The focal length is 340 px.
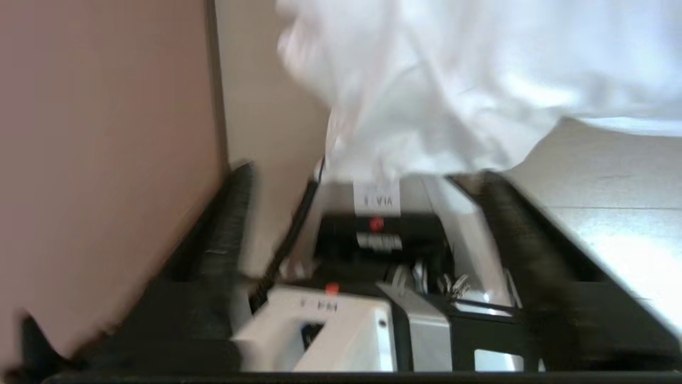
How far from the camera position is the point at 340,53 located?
0.420 metres

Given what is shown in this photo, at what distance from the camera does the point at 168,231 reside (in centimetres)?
93.6

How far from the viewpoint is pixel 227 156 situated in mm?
1122

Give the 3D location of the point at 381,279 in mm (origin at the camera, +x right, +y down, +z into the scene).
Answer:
(61, 135, 536)

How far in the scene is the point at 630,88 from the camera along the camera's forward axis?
0.333 m

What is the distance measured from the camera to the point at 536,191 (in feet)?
2.726

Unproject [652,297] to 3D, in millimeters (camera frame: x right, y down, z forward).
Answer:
(711, 240, 779)

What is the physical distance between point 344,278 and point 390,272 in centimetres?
8.0

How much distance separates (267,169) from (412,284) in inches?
26.77

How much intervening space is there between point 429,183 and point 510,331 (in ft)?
1.050

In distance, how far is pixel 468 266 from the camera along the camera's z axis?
653 mm

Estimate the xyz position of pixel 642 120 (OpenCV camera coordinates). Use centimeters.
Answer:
(34.4, -8.2, 38.9)

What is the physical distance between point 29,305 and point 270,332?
1.863 ft

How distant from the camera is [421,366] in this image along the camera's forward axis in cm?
44.1

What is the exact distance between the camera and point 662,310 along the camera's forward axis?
771mm

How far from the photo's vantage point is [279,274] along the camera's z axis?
21.50 inches
